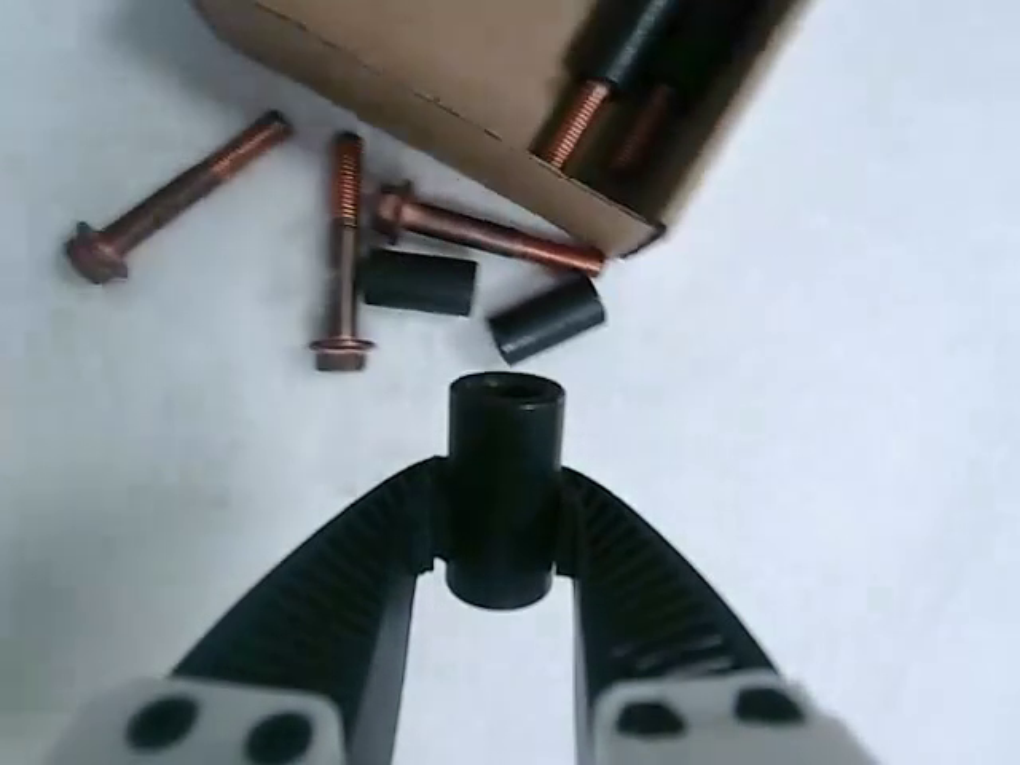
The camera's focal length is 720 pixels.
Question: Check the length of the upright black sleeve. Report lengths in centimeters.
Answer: 4.3 cm.

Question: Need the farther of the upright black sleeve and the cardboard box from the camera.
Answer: The cardboard box.

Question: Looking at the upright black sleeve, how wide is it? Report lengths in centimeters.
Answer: 2.1 cm.

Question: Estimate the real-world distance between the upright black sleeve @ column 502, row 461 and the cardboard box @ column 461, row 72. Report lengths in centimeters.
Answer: 15.7 cm.

